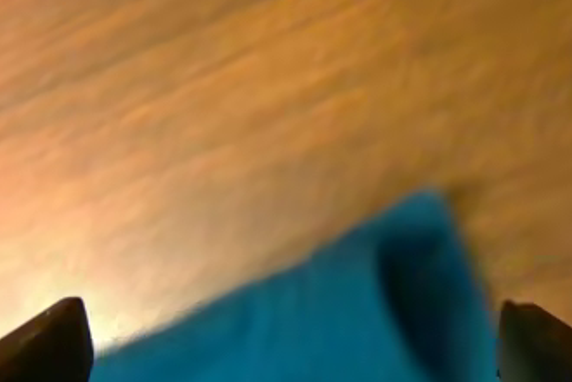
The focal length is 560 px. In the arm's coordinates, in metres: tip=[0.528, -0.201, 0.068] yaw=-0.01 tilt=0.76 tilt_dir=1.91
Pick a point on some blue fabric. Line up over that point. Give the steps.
Blue fabric: pixel (344, 349)
Going straight down, the gripper lands at: (387, 308)
Error right in the image: about -0.013 m
Error up in the image: about -0.012 m
Image right, in the arm's axes = (cos(yaw), sin(yaw)) = (cos(-0.01), sin(-0.01)) = (1.000, -0.010)
Image up, in the arm's axes = (-sin(yaw), cos(yaw)) = (0.010, 1.000)
Move = error right * image right + error up * image up = -0.013 * (1.000, -0.010) + (-0.012) * (0.010, 1.000) = (-0.013, -0.012) m
Goal = tip + move = (0.528, -0.201) + (-0.013, -0.012) = (0.515, -0.213) m
Distance to move = sqrt((-0.013)^2 + (-0.012)^2) = 0.018 m
Lined up already (within 0.02 m)? 0.018 < 0.02, so yes
